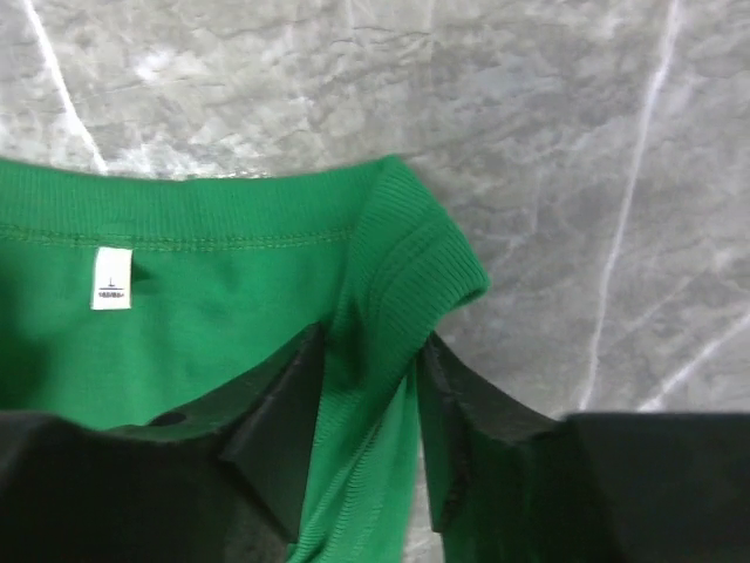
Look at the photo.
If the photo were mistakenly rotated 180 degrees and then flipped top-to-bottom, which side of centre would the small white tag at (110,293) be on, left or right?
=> Right
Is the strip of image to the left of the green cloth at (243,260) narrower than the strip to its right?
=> Yes
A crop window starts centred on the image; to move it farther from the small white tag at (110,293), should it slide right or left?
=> Right
